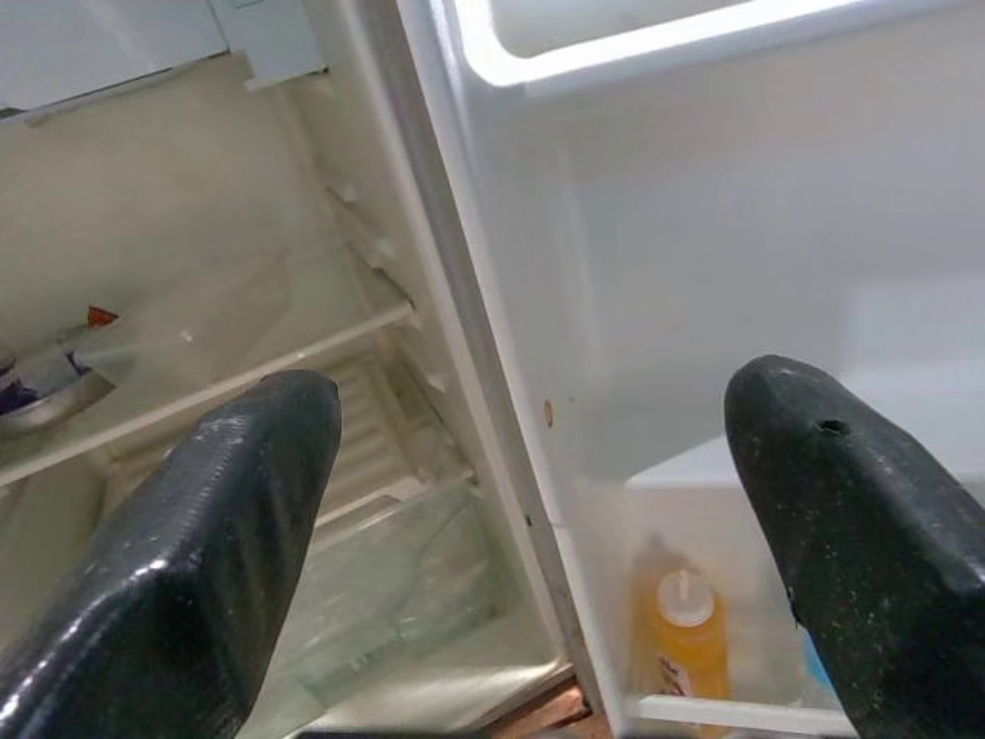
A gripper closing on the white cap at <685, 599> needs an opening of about 3.7 centimetres.
